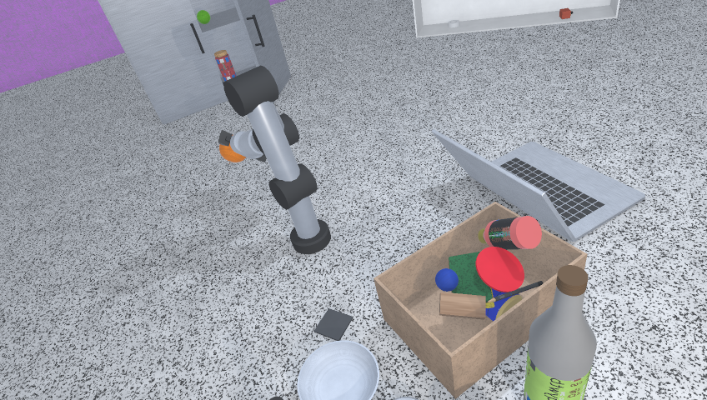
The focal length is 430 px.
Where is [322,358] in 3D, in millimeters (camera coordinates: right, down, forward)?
(-56, 286, 766)

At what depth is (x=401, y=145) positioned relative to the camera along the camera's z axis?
4.343 feet

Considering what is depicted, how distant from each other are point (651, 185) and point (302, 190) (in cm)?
79.5

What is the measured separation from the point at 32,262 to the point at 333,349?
99.0 centimetres

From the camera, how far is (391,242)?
39.08 inches

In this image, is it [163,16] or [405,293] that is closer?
[405,293]

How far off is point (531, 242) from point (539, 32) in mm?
1443

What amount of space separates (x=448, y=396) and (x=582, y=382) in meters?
0.224

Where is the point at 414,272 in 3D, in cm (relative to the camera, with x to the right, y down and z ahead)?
(11.6, 13.8, 80.8)

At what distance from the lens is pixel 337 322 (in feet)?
2.759

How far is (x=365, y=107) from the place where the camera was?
158.1 centimetres

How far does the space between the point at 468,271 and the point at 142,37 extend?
1.546 meters

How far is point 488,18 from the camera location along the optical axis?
2078 millimetres

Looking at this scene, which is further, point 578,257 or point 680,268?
point 680,268

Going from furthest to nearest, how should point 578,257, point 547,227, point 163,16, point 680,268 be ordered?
point 163,16 → point 547,227 → point 680,268 → point 578,257

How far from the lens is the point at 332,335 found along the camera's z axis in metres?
0.819

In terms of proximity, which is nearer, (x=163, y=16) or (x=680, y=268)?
(x=680, y=268)

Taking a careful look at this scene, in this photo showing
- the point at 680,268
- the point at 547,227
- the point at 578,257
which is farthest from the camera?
the point at 547,227

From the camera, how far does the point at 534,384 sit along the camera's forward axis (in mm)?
573

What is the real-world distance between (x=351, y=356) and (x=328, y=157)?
28.39 inches

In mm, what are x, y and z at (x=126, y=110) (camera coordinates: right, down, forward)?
(-1110, -438, 2079)

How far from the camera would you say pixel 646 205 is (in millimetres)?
929

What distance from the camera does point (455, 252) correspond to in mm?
851
